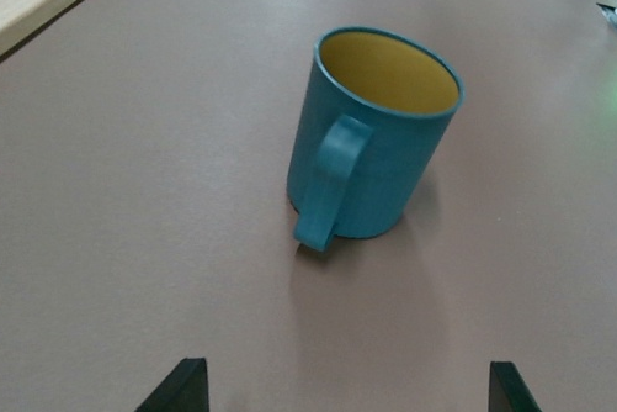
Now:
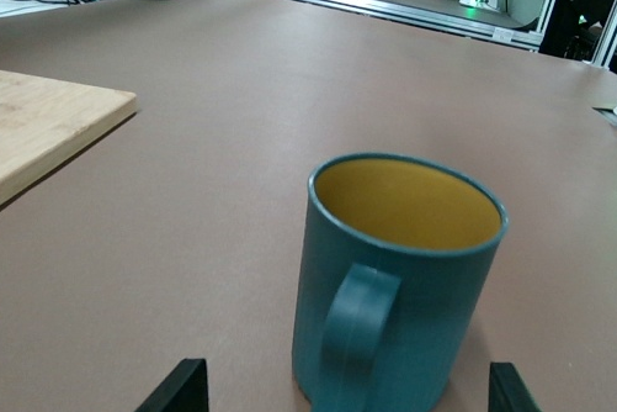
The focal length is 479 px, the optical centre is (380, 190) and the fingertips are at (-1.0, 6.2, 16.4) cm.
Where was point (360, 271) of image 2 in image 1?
[346, 120]
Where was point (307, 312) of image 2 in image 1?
[303, 146]
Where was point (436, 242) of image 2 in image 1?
[406, 106]
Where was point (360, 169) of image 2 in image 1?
[357, 40]
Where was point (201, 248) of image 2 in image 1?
[215, 87]
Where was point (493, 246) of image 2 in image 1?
[449, 115]
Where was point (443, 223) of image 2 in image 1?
[417, 95]
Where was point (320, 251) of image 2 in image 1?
[318, 101]
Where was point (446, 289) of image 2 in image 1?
[408, 143]
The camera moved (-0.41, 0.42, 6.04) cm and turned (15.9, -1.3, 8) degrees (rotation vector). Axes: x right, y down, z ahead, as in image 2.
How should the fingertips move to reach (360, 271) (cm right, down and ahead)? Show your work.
Match in image 1: (346, 120)
Lens distortion: small
Without the rotation = (346, 120) rotated by (-15.9, 1.3, -8) degrees = (357, 258)
Parallax in y = 258 - 271 = -13 px
Pixels from centre = 258 - 190 = 68 px
Depth = (focal length * move down - pixels from centre * move ahead) / parallax = (479 * 0.42 - 68 * 6.04) / (-13) = (201.18 - 410.72) / (-13) = -209.54 / (-13) = 16.1 cm
Right of the camera = (x - centre x) * depth / focal length = (360 - 380) * 16.1 / 479 = -0.7 cm
Down from the camera = (y - centre y) * depth / focal length = (271 - 190) * 16.1 / 479 = 2.7 cm
Offset = (right, down, depth) - fingertips = (-0.7, 2.7, 16.1) - (-1.0, 6.2, 16.4) = (0.3, -3.5, -0.3) cm
Would closing now pinch that exact spot? no
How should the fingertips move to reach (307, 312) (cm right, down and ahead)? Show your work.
Match in image 1: (303, 146)
Lens distortion: small
Without the rotation = (303, 146) rotated by (-15.9, 1.3, -8) degrees = (317, 290)
Parallax in y = 290 - 312 = -22 px
Pixels from centre = 290 - 190 = 100 px
Depth = (focal length * move down - pixels from centre * move ahead) / parallax = (479 * 0.42 - 100 * 6.04) / (-22) = (201.18 - 604) / (-22) = -402.82 / (-22) = 18.3 cm
Right of the camera = (x - centre x) * depth / focal length = (307 - 380) * 18.3 / 479 = -2.8 cm
Down from the camera = (y - centre y) * depth / focal length = (312 - 190) * 18.3 / 479 = 4.7 cm
Offset = (right, down, depth) - fingertips = (-2.8, 4.7, 18.3) - (-1.0, 6.2, 16.4) = (-1.8, -1.5, 1.9) cm
Would closing now pinch that exact spot? no
